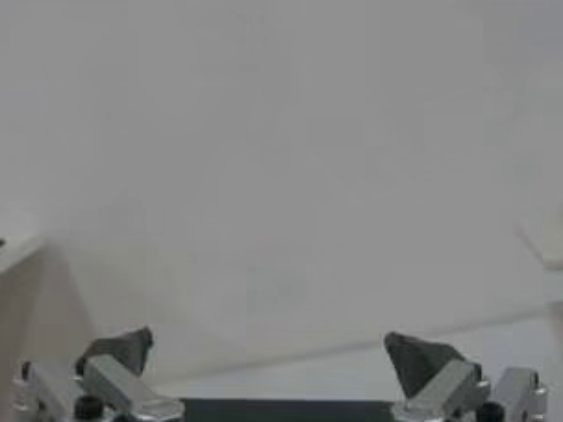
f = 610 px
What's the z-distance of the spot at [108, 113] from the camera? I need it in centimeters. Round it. 67 cm.
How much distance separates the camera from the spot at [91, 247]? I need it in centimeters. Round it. 70 cm.
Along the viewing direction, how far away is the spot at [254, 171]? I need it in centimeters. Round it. 67 cm.
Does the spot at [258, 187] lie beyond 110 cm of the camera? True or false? False.
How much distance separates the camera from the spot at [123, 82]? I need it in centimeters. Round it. 66 cm.
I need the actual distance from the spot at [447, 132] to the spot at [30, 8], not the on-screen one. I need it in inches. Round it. 19 in.
